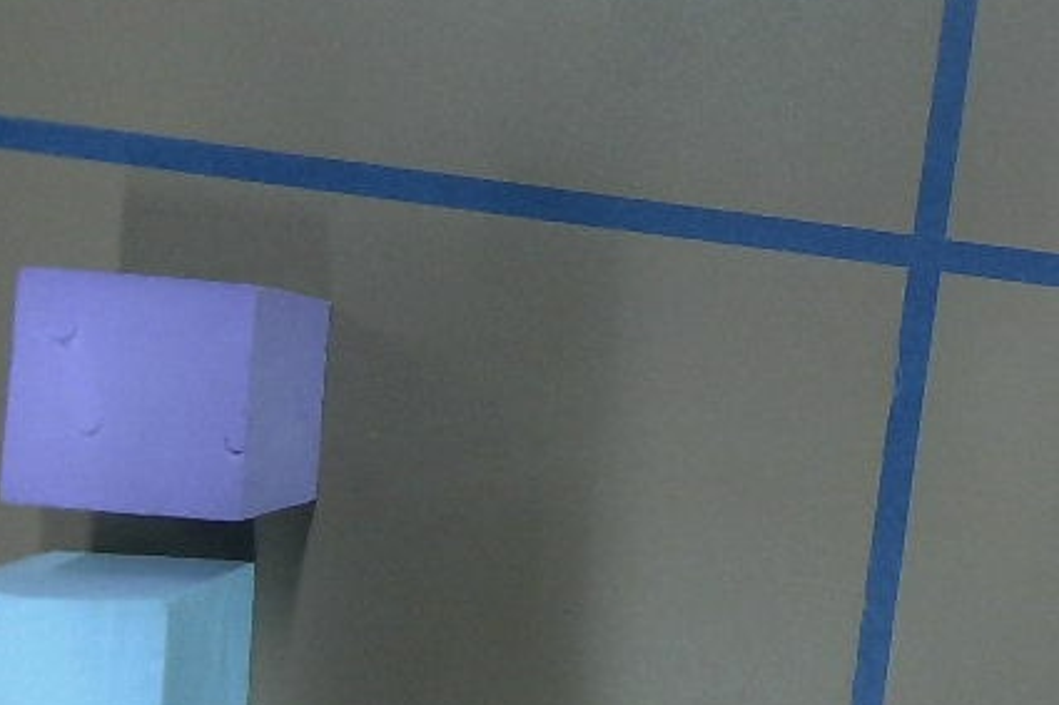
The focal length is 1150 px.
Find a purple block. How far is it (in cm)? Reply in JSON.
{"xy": [163, 392], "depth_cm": 29.4}
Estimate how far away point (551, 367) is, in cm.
35.6
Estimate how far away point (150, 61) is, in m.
0.355
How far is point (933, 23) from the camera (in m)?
0.358
